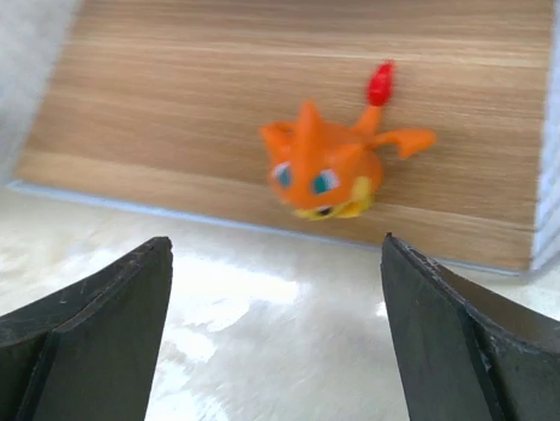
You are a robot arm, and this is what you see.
[request] How much deeper does the spot at 216,326 sit in the image than the spot at 144,372?
[reply] 0.118 m
[request] The spot at 131,45 is less than 0.4 m from camera, true? Yes or no?
[reply] Yes
[request] Is the spot at 315,12 more distant from the camera than 0.1 m? Yes or no?
[reply] Yes
[request] Camera-to-spot at 5,161 range?
[reply] 0.308 m
[request] Estimate, in the real 3D scene, the distance from the spot at 315,12 to the spot at 216,326.
[reply] 0.176 m
